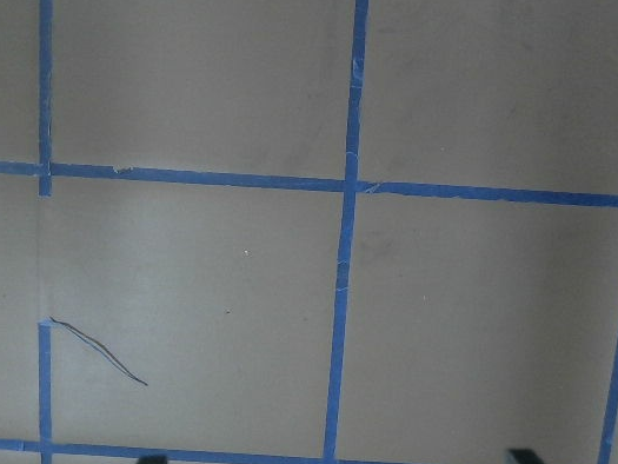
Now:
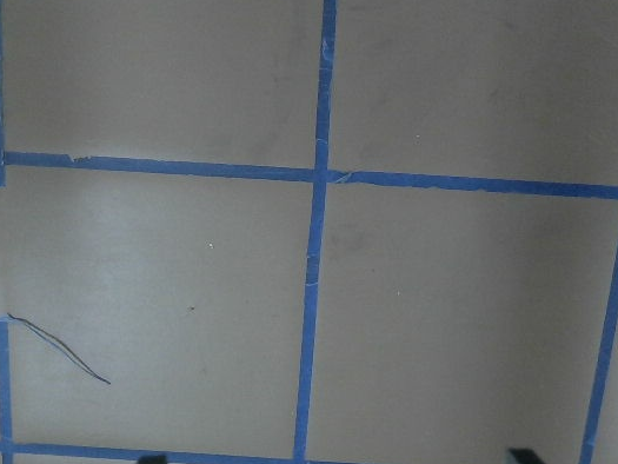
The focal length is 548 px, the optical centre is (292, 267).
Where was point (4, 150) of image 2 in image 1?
[50, 161]
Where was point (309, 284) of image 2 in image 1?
[338, 289]
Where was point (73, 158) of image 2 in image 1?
[116, 169]
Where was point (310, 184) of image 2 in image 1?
[340, 194]
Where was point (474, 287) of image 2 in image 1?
[496, 292]
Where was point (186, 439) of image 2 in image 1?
[219, 439]
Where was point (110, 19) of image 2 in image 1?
[154, 40]
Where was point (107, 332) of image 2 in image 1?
[146, 336]
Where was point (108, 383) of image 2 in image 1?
[146, 385]
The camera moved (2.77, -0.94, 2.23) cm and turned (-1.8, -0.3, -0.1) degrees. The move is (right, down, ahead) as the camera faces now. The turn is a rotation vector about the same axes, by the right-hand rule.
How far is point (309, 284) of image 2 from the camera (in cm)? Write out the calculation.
Same point in image 1: (338, 289)
Lens distortion: small
Corrected for the turn = (338, 289) rotated by (1.8, 0.3, 0.1) degrees = (341, 272)
Disparity in x = 341 − 309 = 32 px
Pixels from centre = 341 − 292 = 49 px
Depth = (focal length × move right − pixels from centre × move ahead) ÷ disparity = (548 × 2.77 − 49 × 2.23) ÷ 32 = (1517.96 − 109.27) ÷ 32 = 1408.69 ÷ 32 = 44.0 cm
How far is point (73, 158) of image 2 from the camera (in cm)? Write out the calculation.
Same point in image 1: (116, 169)
Lens distortion: small
Corrected for the turn = (116, 169) rotated by (1.8, 0.3, 0.1) degrees = (118, 151)
Disparity in x = 118 − 73 = 45 px
Pixels from centre = 118 − 292 = -174 px
Depth = (focal length × move right − pixels from centre × move ahead) ÷ disparity = (548 × 2.77 − (-174) × 2.23) ÷ 45 = (1517.96 − (-388.02)) ÷ 45 = 1905.98 ÷ 45 = 42.4 cm
